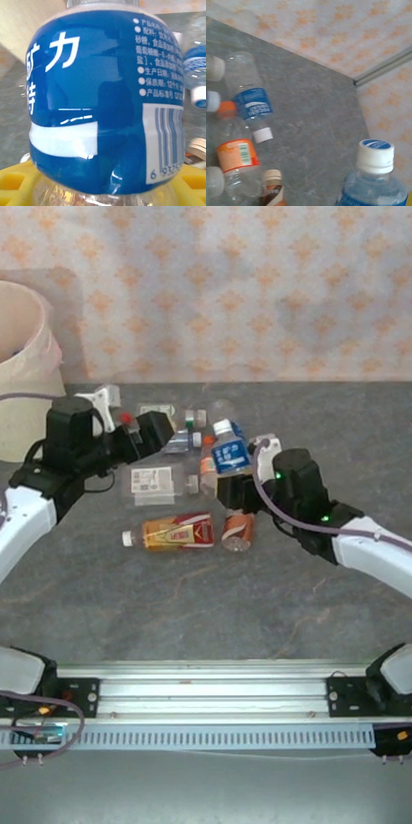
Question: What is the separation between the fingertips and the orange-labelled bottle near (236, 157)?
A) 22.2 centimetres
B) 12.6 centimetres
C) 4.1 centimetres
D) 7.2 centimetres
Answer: A) 22.2 centimetres

